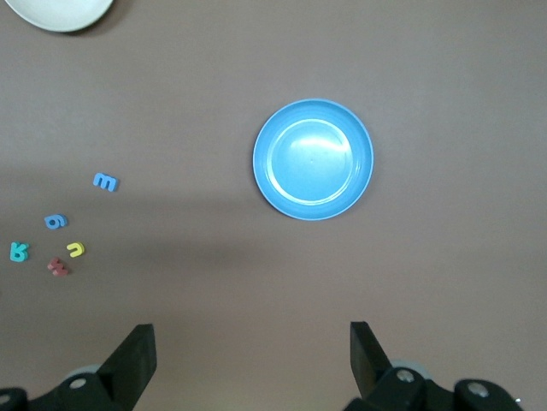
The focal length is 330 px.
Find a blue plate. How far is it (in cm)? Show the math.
Location: (312, 156)
Edges: (253, 159), (373, 159)
Span in pixels = 373 - 253 = 120 px
Physical span: about 19.5 cm
Distance from the camera = focal length * physical span / span in pixels = 330 * 19.5 / 120 = 53.6 cm
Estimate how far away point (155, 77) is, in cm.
54.5
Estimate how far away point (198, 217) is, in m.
0.580
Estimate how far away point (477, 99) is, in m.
0.545
